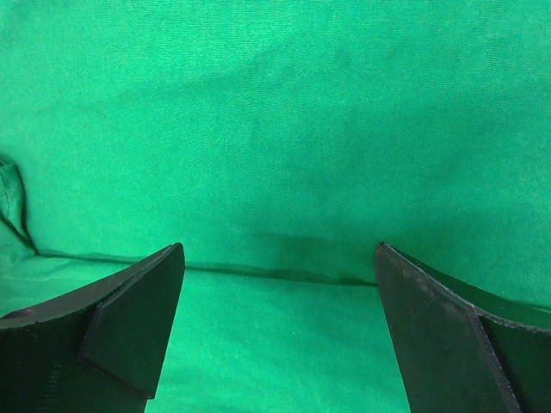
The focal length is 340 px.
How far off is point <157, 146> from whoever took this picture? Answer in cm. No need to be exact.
approx. 18 cm
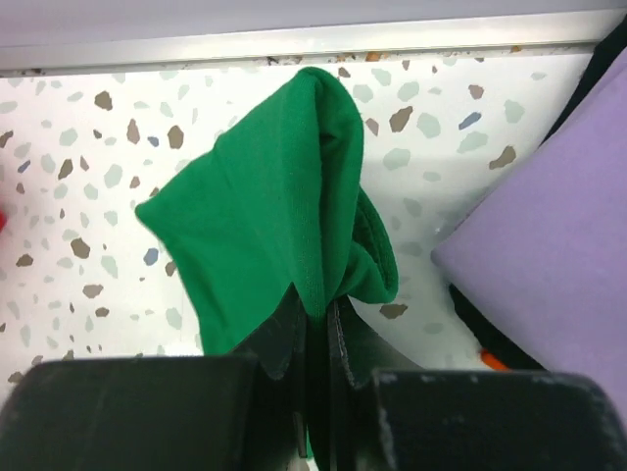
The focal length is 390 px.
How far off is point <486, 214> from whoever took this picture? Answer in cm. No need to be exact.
approx. 20 cm
